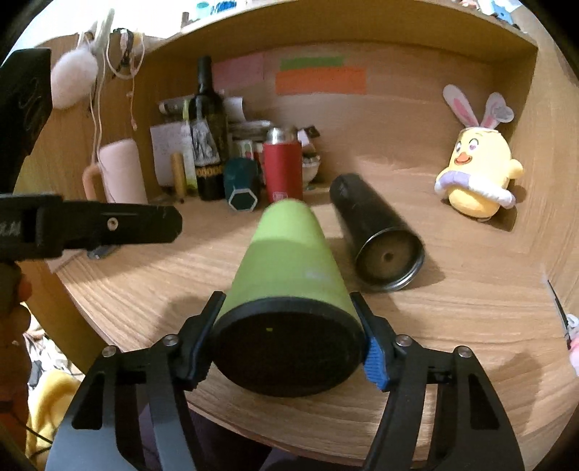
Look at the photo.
**Question:** What depth does the camera see pixel (x=396, y=325) at?
[1] 14.7 centimeters [2] 104.0 centimeters [3] 54.1 centimeters [4] 28.2 centimeters
**Answer:** 1

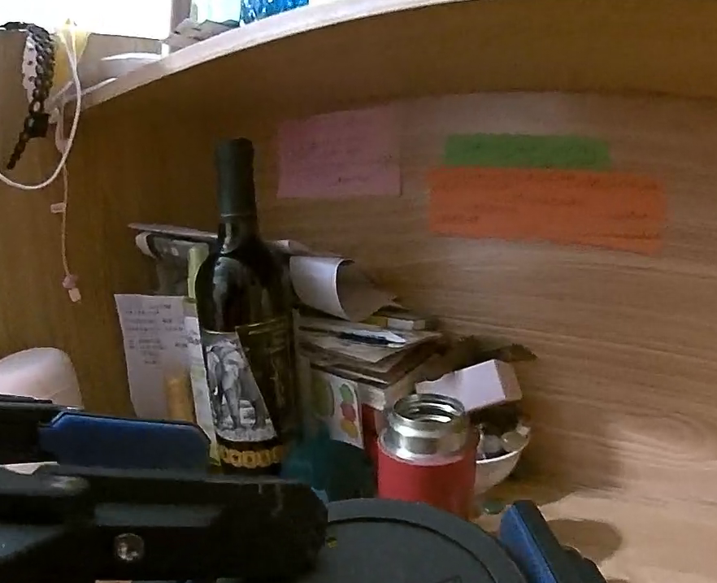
**Question:** What depth does the camera see pixel (x=617, y=52) at?
[1] 23.8 centimeters [2] 10.9 centimeters
**Answer:** 1

